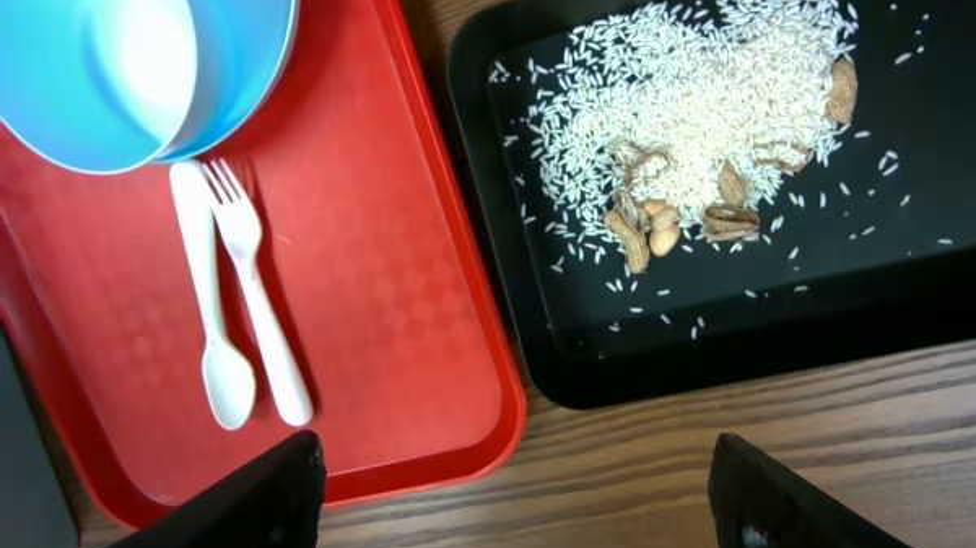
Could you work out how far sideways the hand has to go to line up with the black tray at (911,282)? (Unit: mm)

192 mm right

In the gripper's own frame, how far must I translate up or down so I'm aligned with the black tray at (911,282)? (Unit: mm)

42 mm down

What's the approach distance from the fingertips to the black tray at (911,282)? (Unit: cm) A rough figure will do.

roughly 16 cm

